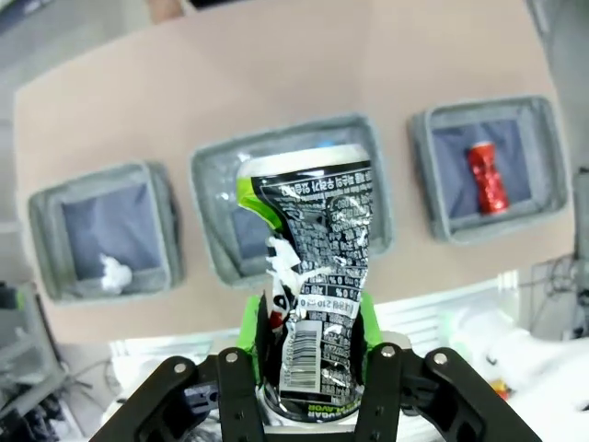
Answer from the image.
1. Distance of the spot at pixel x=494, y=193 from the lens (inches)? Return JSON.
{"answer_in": 20.0}
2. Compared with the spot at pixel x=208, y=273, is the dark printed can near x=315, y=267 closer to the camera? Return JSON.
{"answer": true}
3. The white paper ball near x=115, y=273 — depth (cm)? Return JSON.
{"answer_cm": 55.2}
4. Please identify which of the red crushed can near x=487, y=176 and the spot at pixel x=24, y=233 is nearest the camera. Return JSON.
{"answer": "red crushed can near x=487, y=176"}
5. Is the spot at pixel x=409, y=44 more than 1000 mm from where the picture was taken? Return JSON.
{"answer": false}
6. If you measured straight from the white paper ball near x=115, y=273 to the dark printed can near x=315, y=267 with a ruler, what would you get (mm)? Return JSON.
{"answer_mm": 555}
